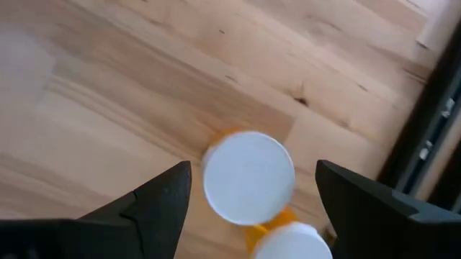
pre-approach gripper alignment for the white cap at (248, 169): left: 0.1 inches, down: 0.3 inches
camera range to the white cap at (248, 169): 4.8 inches
